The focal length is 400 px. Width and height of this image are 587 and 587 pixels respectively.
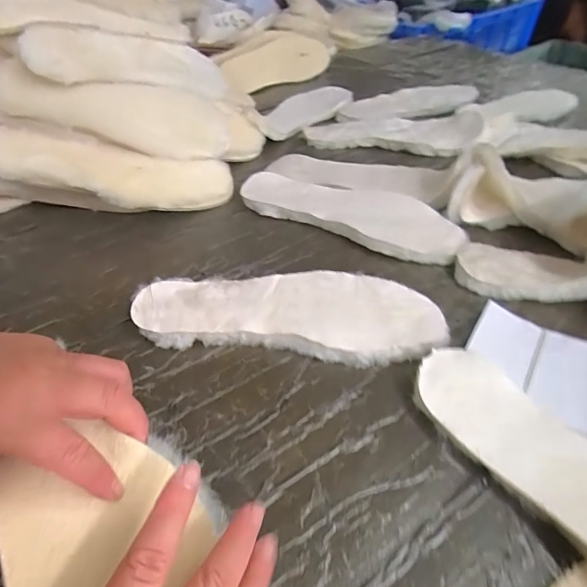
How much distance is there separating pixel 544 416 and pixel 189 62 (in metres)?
0.596

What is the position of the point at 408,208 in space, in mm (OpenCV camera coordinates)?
(134, -99, 470)

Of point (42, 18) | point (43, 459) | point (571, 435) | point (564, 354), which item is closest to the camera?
point (43, 459)

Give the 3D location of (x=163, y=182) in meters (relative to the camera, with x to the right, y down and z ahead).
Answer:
(-0.157, -0.134, 0.489)

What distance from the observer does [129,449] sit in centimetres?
24.2

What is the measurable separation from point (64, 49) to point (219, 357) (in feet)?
1.330

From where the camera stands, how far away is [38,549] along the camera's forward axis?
216mm

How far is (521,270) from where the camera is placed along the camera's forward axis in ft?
1.325

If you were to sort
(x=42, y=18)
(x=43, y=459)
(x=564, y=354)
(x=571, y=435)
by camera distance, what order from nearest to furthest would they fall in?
(x=43, y=459)
(x=571, y=435)
(x=564, y=354)
(x=42, y=18)

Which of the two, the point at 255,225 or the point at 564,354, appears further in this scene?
the point at 255,225

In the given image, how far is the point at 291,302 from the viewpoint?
375 millimetres

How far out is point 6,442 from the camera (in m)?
0.197

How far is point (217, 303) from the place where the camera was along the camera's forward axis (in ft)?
1.225

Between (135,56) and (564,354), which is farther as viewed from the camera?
(135,56)

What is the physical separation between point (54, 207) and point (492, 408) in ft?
1.744

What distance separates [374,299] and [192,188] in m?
0.269

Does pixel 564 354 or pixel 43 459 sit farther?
pixel 564 354

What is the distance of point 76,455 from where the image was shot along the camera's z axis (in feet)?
0.689

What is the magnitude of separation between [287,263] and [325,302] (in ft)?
0.290

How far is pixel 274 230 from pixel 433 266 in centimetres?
18.8

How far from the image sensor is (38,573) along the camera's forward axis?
0.210m

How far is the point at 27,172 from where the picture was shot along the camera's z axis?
456 mm

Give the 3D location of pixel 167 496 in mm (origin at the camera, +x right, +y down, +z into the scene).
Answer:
(-57, 92, 184)
